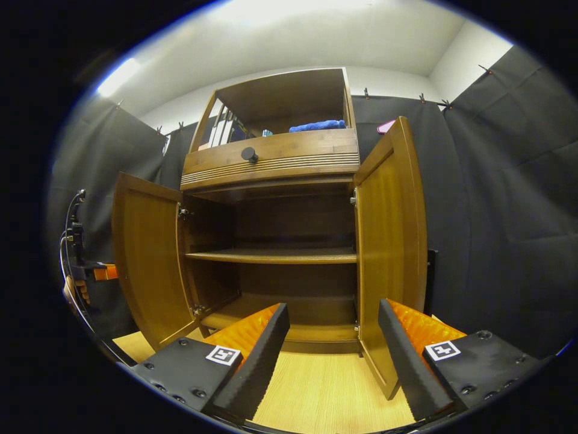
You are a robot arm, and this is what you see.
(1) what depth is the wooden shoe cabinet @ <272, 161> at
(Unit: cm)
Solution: 52.0 centimetres
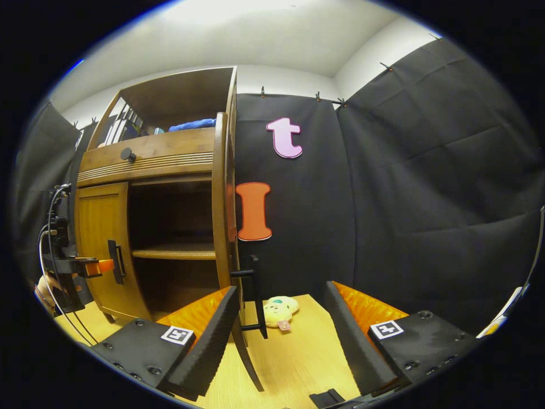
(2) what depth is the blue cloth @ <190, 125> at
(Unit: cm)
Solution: 49.0 centimetres
